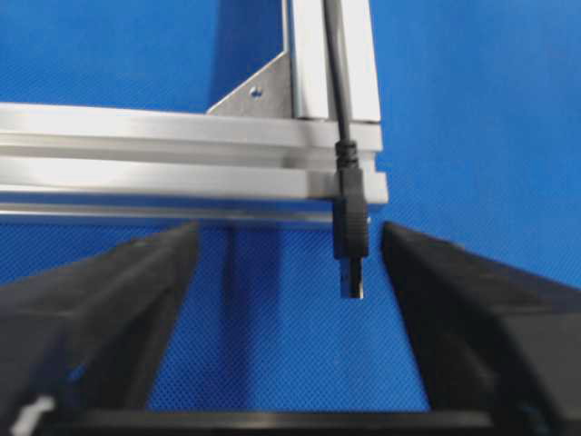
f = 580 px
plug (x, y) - (350, 232)
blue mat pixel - (473, 110)
